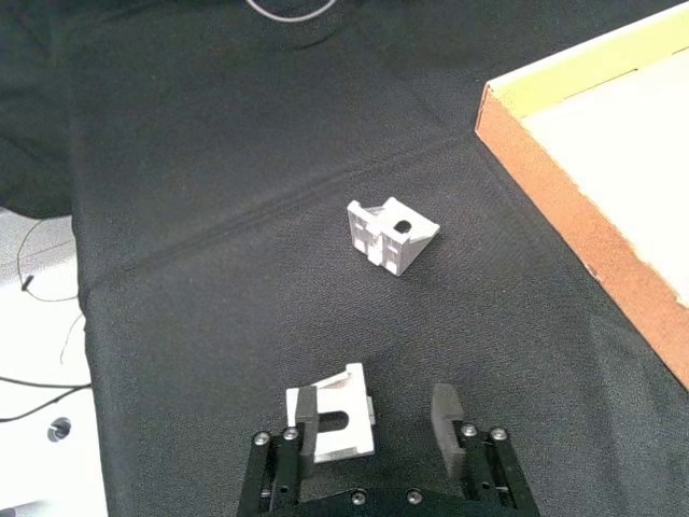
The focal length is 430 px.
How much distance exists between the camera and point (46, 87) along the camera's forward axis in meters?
0.961

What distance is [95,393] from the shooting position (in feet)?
0.742

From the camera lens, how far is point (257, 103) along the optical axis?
1.023 ft

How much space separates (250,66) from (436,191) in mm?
183

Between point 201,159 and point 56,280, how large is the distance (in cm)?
114.9

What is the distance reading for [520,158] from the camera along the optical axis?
0.251 metres

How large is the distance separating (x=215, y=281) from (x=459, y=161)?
170mm

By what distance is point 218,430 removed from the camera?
0.210 meters

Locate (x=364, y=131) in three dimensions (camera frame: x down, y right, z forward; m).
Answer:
(-0.088, 0.014, 0.292)

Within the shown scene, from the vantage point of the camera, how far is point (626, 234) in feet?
0.661

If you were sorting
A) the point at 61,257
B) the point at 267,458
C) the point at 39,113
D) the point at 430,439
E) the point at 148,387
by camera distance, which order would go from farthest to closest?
the point at 61,257
the point at 39,113
the point at 148,387
the point at 430,439
the point at 267,458

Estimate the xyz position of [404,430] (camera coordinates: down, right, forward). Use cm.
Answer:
(8.2, 2.9, 20.3)

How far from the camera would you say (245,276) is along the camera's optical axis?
0.248 metres

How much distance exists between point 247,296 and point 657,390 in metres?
0.214

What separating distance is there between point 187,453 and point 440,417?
0.433 feet

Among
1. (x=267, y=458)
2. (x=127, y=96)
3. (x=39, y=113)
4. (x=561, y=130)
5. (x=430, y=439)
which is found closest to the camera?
(x=267, y=458)

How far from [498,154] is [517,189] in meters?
0.026

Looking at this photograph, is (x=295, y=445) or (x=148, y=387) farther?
(x=148, y=387)

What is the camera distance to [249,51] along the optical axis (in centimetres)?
33.9

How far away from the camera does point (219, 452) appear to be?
0.205m

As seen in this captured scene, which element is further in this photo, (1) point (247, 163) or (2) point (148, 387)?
(1) point (247, 163)

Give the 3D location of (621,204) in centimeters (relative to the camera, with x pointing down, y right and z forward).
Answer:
(-3.3, 16.6, 25.1)

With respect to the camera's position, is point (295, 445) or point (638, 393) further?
point (638, 393)
